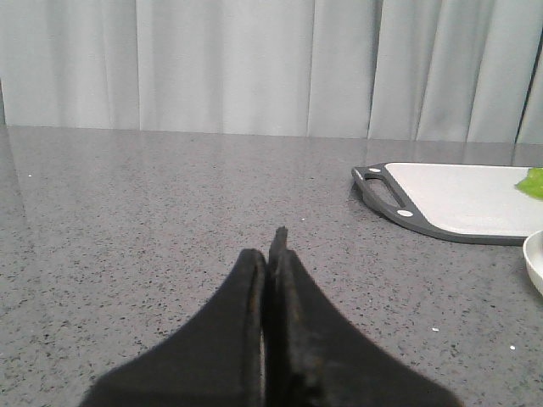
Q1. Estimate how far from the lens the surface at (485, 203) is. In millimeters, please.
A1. Around 461 millimeters.

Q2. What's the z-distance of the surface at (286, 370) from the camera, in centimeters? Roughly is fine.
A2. I'd say 7 centimeters.

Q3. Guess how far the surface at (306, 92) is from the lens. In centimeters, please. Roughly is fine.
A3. 76 centimeters.

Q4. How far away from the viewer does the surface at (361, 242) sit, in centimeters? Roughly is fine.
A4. The camera is 37 centimeters from the surface at (361, 242).

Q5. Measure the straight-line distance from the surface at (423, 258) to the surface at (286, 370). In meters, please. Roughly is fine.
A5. About 0.31 meters apart.

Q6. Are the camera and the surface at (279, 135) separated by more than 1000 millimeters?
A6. no

